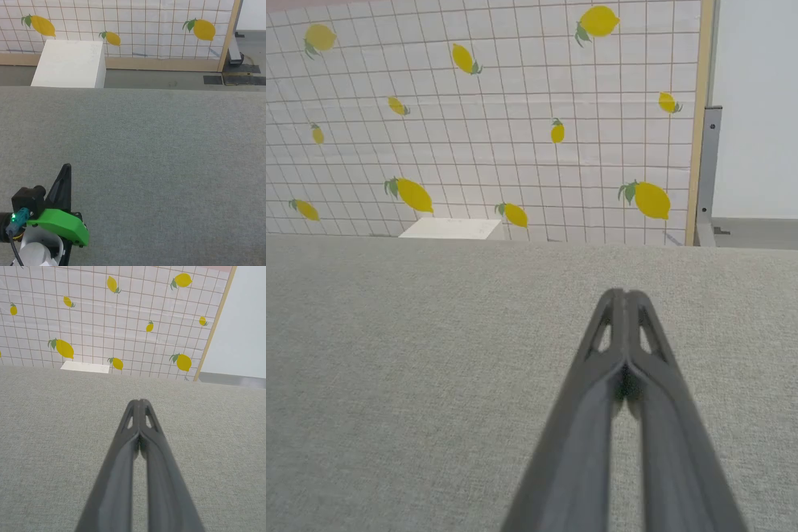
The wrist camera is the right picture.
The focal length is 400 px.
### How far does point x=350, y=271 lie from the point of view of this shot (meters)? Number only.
0.435

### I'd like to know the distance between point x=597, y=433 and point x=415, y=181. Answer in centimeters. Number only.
105.3

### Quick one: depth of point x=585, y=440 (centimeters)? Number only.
6.6

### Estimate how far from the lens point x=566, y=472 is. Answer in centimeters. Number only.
6.0

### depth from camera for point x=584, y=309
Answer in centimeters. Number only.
32.1

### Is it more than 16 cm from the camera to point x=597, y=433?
no

